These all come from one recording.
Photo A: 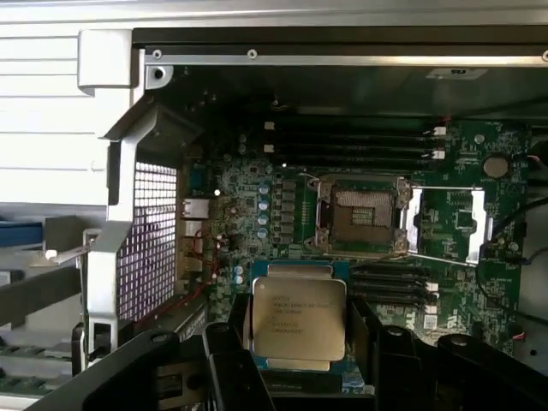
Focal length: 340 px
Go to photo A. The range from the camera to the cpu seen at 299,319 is 134 millimetres.
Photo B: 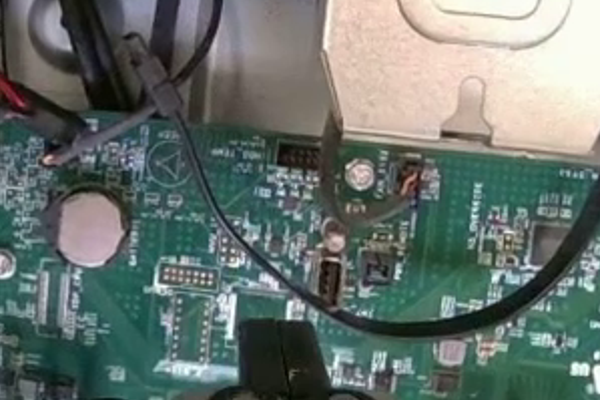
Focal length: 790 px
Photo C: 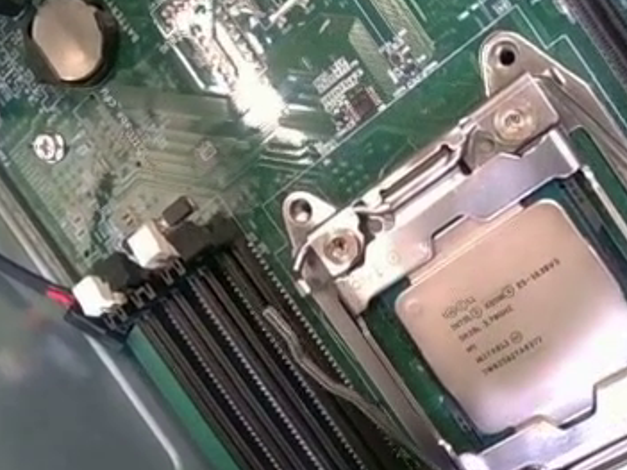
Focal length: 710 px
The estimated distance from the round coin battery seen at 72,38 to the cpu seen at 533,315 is 126 millimetres.
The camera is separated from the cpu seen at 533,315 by 149 millimetres.
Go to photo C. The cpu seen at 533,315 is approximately 43 millimetres in width.
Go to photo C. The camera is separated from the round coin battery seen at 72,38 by 167 millimetres.
